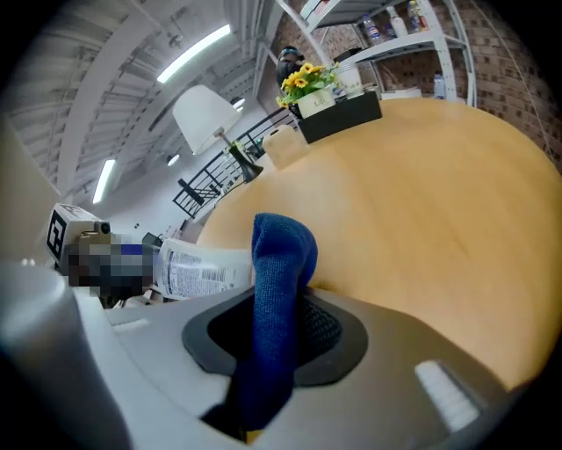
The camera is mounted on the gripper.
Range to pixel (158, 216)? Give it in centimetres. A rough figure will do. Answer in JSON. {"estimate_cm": 323}
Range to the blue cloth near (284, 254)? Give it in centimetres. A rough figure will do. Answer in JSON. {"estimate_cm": 9}
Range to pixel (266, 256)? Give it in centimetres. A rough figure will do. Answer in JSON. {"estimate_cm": 9}
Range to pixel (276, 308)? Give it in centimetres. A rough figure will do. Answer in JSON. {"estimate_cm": 7}
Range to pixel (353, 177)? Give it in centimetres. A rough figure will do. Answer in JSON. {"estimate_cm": 19}
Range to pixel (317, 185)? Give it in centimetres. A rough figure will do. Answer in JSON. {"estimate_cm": 23}
